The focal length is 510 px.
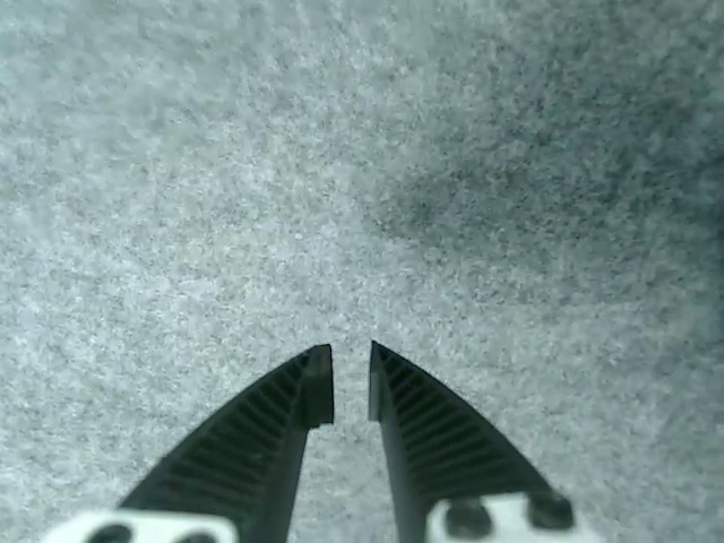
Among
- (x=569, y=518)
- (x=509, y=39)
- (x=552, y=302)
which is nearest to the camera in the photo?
(x=569, y=518)

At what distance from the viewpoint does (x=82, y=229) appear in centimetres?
17.5

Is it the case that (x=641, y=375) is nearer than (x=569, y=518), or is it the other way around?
(x=569, y=518)

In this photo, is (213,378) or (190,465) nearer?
(190,465)

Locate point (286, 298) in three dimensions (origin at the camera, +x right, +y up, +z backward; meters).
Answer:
(-0.026, -0.009, -0.179)

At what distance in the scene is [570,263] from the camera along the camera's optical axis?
0.170m

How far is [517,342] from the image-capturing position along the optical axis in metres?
0.179

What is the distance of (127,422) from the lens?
0.648 ft

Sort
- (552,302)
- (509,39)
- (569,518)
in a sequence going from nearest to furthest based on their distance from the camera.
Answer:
(569,518) < (509,39) < (552,302)

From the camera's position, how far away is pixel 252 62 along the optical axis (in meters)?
0.156

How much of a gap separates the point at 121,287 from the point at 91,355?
0.101 ft

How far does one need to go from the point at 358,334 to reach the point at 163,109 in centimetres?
9.7

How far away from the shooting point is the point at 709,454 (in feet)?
0.610

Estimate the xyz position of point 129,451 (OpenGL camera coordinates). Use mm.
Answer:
(-90, -70, -201)

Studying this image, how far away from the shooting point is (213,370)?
189 millimetres

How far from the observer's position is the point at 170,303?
18.2cm

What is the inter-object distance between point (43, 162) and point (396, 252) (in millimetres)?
120

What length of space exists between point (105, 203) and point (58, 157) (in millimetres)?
20

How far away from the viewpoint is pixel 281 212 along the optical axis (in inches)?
6.68

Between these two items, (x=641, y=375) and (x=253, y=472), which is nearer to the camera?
(x=253, y=472)

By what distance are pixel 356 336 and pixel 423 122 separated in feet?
0.249

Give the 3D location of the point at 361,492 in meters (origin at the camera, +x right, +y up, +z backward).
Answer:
(0.001, -0.086, -0.202)

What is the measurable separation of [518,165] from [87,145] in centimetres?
13.8
